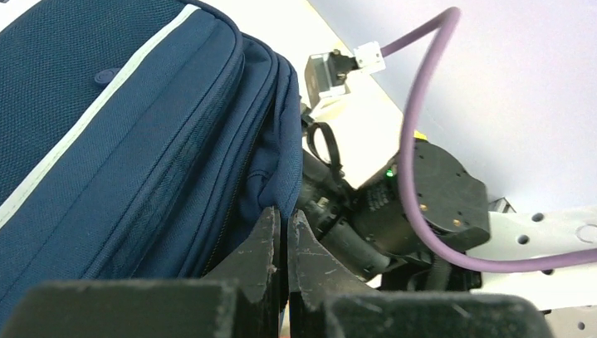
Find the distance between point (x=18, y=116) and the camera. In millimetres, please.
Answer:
138 mm
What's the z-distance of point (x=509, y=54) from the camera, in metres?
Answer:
0.548 m
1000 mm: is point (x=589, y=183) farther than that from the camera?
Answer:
nope
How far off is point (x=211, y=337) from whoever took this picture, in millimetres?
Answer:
33 mm
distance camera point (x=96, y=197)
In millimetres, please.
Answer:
126 mm
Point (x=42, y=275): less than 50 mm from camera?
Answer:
nope
